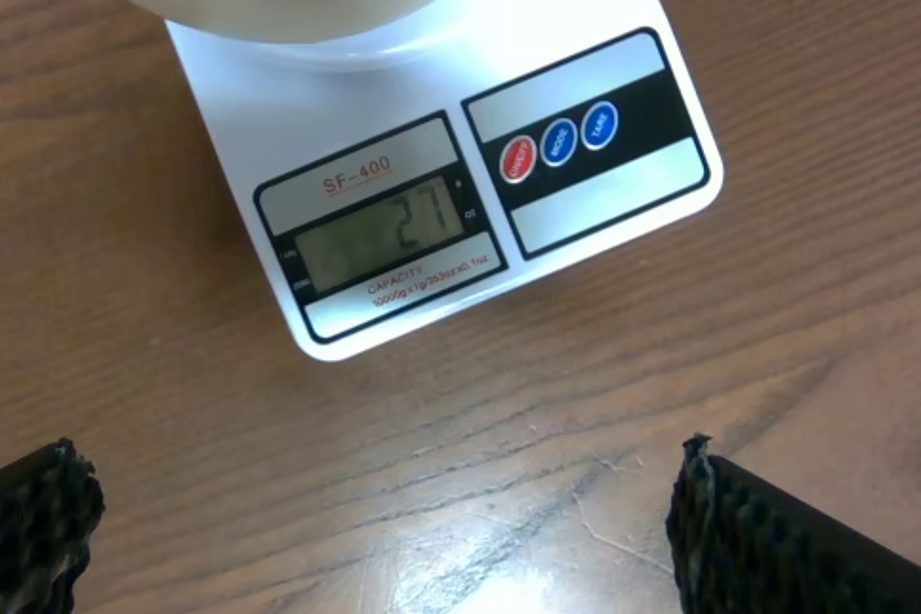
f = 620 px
> To point the jaws dead-on at the scale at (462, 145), how much should they move horizontally and vertically in the gripper frame? No need to be exact. Spell it out.
One inch to the right; one inch up.
> Please estimate how far the scale lies ahead of the gripper tips along its pointing axis. No need to be exact. Spell it out.
Five inches.
